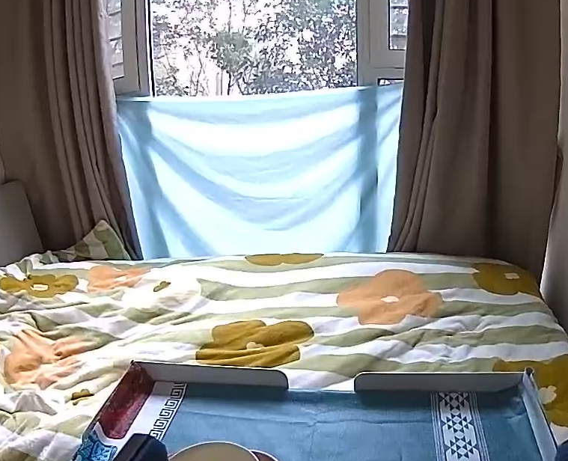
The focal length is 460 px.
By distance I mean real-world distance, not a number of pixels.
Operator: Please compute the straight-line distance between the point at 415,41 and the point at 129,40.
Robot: It comes to 1.07 m.
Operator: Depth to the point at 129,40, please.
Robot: It's 1.64 m away.
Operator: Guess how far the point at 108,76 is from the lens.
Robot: Around 1.60 m.
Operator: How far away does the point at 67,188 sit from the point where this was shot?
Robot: Roughly 1.75 m.
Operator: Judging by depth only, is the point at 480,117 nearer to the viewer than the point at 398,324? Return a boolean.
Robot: false
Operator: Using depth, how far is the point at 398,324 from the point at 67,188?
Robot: My estimate is 1.41 m.
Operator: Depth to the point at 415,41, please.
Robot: Depth: 1.26 m.
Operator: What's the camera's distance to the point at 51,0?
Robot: Roughly 1.45 m.
